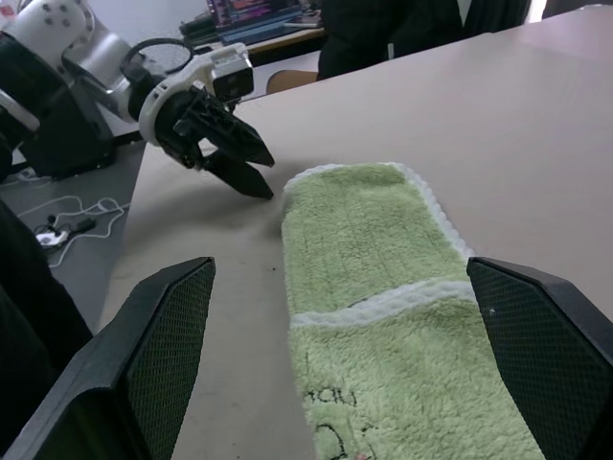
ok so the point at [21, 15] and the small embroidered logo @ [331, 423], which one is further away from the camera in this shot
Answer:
The point at [21, 15] is the farther one.
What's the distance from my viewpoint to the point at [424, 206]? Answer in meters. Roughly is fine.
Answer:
Its depth is about 0.28m.
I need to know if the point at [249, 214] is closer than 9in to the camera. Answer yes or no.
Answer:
no
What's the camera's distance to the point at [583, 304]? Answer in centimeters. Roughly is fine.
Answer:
The depth is 7cm.
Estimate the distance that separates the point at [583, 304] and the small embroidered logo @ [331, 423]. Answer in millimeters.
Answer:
It's about 123mm.
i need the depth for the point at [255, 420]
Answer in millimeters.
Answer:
The point at [255, 420] sits about 183mm away.
